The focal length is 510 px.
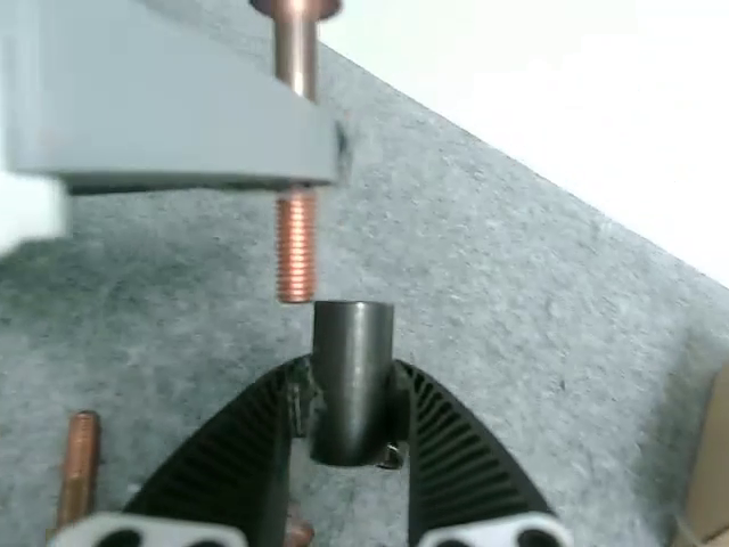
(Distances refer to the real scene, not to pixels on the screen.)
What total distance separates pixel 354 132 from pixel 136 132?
35.8cm

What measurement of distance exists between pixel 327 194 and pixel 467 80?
0.677 ft

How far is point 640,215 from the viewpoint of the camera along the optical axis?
421 millimetres

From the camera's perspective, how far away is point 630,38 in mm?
377

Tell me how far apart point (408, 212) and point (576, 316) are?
12.6 cm

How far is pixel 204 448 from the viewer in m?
0.090

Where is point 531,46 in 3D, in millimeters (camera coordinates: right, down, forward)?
(124, -184, 417)

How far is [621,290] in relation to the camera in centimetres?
35.3

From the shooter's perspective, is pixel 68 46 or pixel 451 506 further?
pixel 451 506

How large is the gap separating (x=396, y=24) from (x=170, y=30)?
457 millimetres

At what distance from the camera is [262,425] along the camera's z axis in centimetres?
9.9

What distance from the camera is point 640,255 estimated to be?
0.395 meters

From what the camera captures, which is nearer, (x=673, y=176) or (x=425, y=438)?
(x=425, y=438)

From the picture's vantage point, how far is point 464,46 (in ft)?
1.474

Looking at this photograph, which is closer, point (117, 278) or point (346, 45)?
point (117, 278)

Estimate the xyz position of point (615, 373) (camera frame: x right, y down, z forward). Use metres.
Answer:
(0.133, 0.056, 0.288)

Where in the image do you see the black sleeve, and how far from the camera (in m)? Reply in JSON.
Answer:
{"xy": [354, 335], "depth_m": 0.108}

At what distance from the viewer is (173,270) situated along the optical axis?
0.250 m
